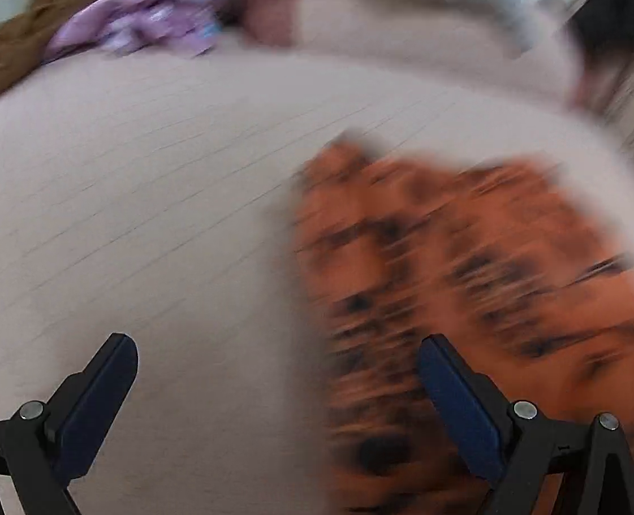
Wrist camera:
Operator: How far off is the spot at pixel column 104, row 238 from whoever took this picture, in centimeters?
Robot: 20.0 cm.
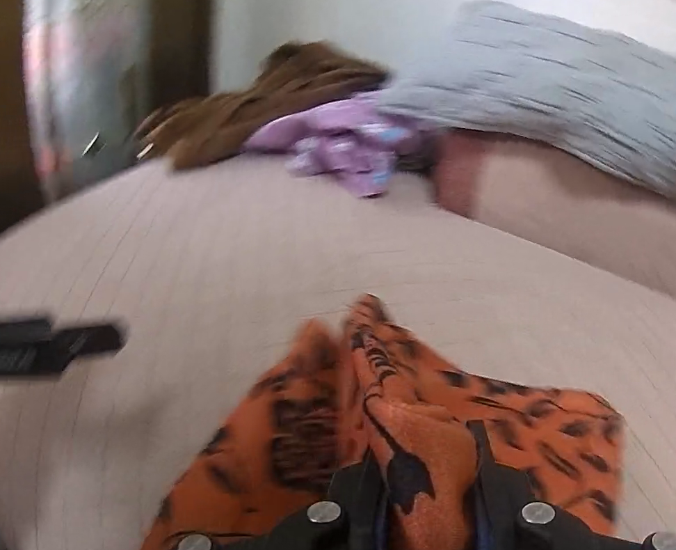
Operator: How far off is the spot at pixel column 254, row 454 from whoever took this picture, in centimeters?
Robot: 21.5 cm.
